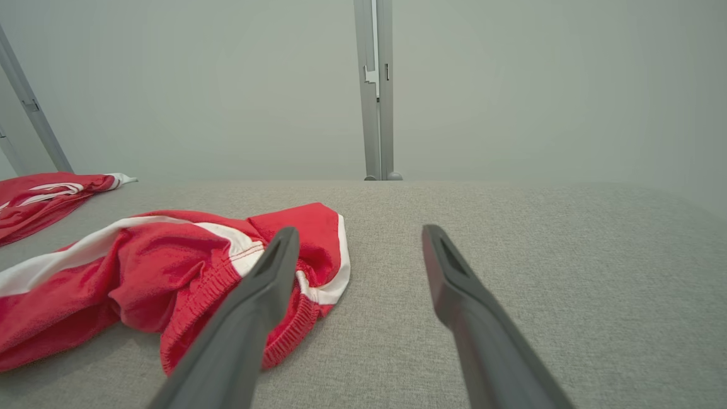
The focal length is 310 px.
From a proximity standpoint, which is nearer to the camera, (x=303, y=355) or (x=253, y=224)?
(x=303, y=355)

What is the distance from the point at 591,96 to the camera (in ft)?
2.20

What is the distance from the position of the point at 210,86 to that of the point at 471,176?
2.270ft

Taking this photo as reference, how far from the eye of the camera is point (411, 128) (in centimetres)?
75.8

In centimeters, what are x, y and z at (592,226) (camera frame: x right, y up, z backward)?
(24.6, -2.4, -33.9)

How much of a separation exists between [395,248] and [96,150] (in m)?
1.04

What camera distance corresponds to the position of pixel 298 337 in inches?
8.49

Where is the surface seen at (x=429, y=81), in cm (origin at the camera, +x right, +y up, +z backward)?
(14.8, 27.4, -70.2)

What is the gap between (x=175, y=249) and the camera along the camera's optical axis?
0.692 ft

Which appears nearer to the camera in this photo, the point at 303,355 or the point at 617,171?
the point at 303,355

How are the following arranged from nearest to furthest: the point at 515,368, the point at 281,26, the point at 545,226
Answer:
the point at 515,368 < the point at 545,226 < the point at 281,26

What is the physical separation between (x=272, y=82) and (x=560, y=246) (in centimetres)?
67.9

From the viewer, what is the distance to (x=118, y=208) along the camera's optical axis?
17.45 inches

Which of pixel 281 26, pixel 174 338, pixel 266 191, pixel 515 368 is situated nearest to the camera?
pixel 515 368

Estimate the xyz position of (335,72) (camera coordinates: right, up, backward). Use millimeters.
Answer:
(-64, 301, -711)

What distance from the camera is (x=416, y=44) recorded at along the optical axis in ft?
2.20

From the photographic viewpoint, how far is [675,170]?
2.346ft

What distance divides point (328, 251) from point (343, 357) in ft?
0.26

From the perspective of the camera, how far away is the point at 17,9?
0.71m

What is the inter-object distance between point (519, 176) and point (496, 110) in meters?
0.18

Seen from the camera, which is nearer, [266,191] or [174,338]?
[174,338]

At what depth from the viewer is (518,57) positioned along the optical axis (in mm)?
655

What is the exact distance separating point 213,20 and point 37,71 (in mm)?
578
